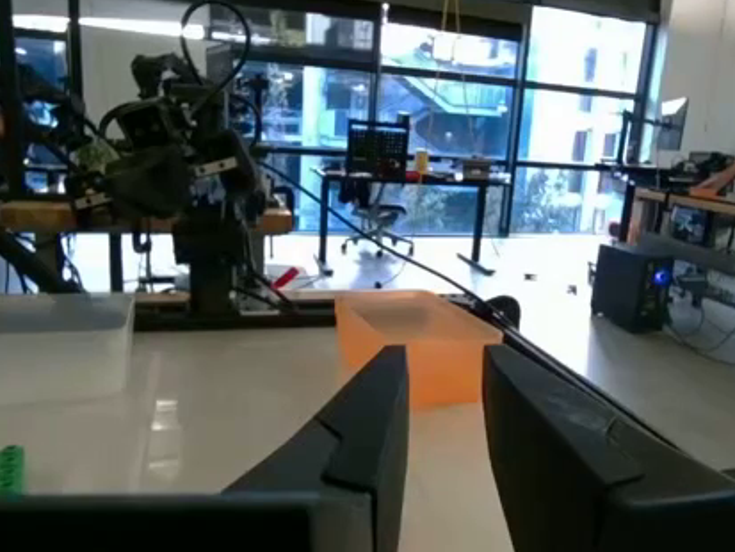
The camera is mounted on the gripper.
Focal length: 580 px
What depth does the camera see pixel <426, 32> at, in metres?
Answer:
approximately 4.620 m
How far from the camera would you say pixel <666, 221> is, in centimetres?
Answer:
approximately 363.4 cm
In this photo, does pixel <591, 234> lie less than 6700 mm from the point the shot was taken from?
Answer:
yes
